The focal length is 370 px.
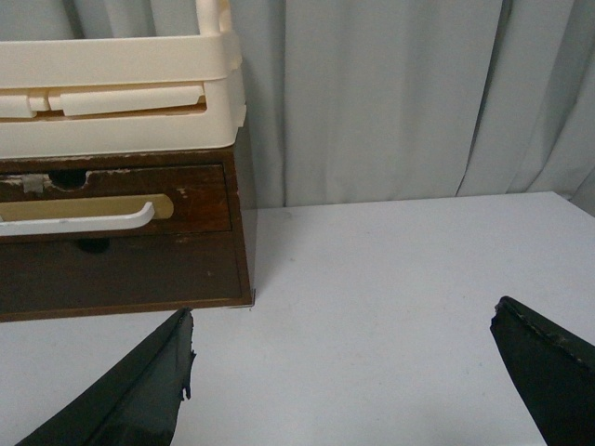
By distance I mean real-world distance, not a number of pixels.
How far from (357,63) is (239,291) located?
0.39 meters

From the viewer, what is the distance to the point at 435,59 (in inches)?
22.54

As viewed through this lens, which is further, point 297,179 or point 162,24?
point 297,179

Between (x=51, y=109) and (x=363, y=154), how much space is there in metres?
0.47

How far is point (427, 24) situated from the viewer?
54.5cm

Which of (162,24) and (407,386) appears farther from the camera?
(162,24)

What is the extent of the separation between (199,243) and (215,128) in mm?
135

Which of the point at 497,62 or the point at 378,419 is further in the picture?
the point at 497,62

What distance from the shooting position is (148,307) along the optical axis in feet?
1.56

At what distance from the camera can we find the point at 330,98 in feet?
1.96

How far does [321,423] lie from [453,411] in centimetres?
13.1

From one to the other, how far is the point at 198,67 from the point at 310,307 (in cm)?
31.4

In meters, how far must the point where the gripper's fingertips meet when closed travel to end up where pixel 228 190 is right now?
0.32

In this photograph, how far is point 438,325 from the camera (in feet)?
1.50

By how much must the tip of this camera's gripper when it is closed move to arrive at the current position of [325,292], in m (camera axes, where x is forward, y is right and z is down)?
(0.415, 0.031, 0.067)

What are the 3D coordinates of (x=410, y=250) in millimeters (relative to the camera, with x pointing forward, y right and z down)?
(597, 181, 37)

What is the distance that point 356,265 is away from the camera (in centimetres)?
56.6

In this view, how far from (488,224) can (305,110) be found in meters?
0.38

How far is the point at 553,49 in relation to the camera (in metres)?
0.57

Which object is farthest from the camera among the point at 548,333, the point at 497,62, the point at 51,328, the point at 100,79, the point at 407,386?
the point at 497,62

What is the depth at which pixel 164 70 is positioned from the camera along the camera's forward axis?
338mm

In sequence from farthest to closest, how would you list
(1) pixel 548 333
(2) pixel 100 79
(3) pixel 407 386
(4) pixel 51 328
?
(4) pixel 51 328
(3) pixel 407 386
(2) pixel 100 79
(1) pixel 548 333

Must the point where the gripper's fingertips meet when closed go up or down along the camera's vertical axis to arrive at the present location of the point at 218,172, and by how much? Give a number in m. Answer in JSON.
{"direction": "up", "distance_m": 0.080}

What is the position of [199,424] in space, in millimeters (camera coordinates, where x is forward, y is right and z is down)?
(356, -95, 191)

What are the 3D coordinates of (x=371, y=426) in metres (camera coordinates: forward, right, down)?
(0.350, 0.070, 0.189)

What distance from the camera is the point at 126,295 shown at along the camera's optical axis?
1.514ft

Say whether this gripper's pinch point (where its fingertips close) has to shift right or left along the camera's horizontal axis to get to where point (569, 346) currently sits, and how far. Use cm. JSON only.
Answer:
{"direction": "right", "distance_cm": 4.9}
